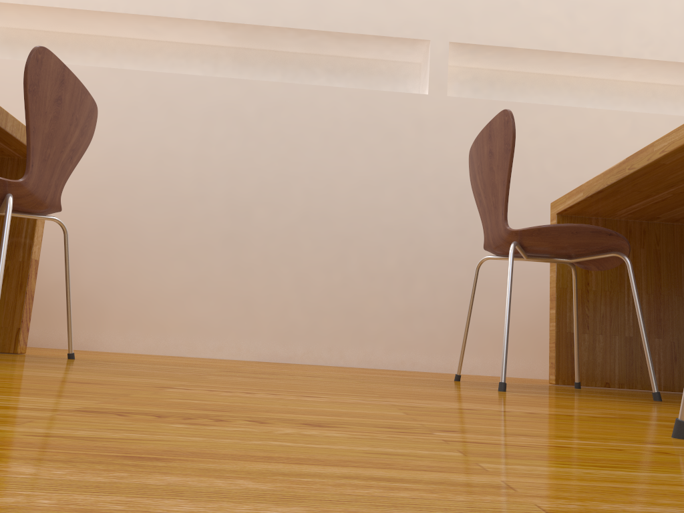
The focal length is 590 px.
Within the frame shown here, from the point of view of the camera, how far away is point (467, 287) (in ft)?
8.21

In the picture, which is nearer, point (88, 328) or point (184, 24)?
point (88, 328)

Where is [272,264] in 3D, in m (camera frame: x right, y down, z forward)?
(-0.29, 0.03, 2.47)

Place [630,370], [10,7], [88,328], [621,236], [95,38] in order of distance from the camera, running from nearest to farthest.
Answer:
[621,236], [630,370], [88,328], [10,7], [95,38]

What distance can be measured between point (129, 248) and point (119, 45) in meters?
1.05

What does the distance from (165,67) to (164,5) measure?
0.95 feet

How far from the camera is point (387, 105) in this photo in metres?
2.61

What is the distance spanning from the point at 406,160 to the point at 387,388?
5.15ft

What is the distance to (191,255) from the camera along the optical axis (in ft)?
8.07

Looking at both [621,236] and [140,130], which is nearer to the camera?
[621,236]

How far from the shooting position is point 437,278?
2501 mm

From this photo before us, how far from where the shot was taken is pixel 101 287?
7.94 feet

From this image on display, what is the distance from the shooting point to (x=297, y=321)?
96.2 inches

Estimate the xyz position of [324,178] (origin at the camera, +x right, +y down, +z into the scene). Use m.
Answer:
(-0.08, -0.34, 2.54)

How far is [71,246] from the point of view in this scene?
2.44m

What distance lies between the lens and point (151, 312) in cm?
242

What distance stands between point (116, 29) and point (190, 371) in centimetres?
206

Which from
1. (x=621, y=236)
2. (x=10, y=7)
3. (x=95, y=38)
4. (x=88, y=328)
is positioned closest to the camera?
(x=621, y=236)

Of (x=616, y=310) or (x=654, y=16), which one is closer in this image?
(x=616, y=310)

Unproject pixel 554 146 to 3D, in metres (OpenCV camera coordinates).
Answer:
(0.94, -0.49, 2.62)

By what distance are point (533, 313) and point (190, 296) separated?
1436mm

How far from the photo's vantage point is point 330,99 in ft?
8.52

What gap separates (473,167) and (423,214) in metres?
0.81
